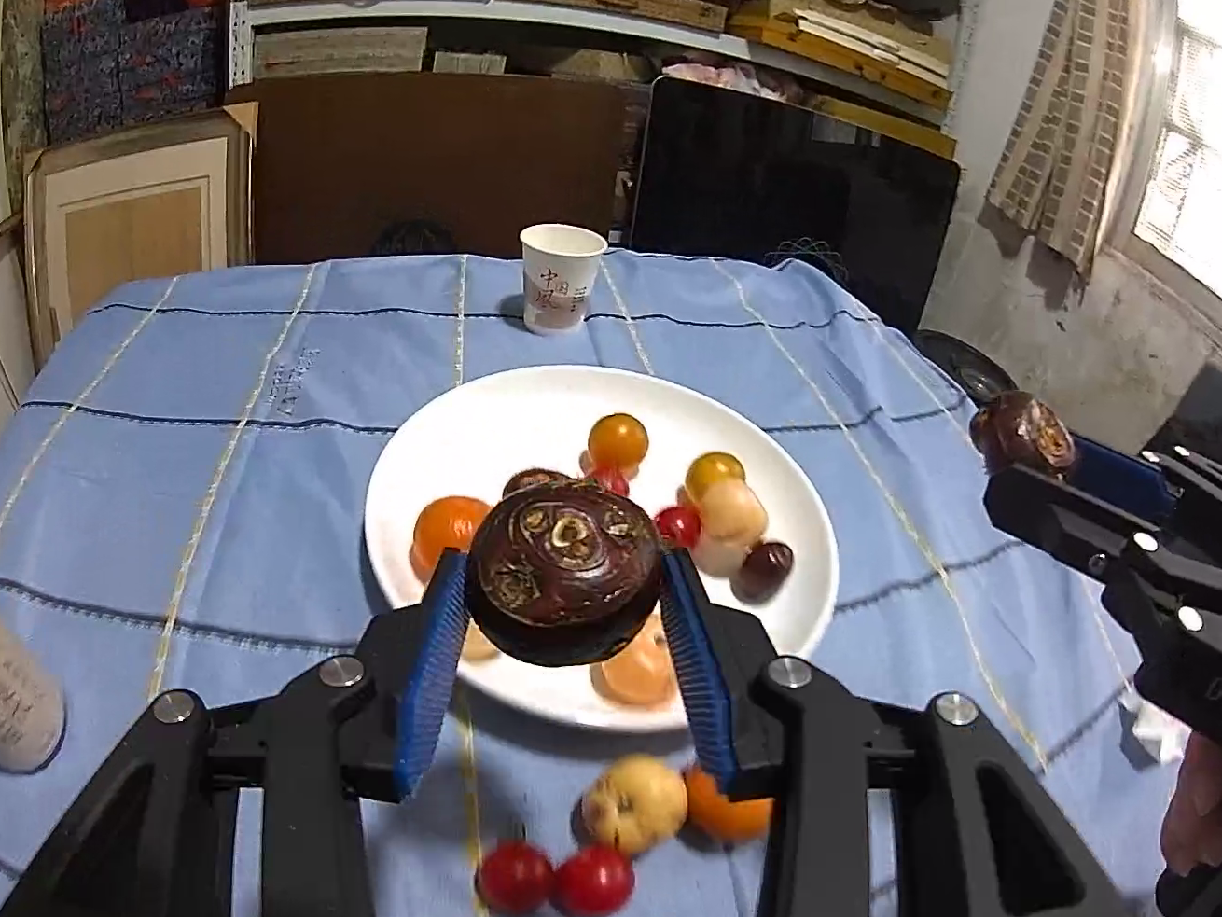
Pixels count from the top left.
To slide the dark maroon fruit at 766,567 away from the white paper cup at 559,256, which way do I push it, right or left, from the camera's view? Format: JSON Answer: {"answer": "right"}
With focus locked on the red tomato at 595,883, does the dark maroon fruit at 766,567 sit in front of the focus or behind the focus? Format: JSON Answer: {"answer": "behind the focus"}
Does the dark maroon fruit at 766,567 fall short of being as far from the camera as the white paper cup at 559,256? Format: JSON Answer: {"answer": "yes"}
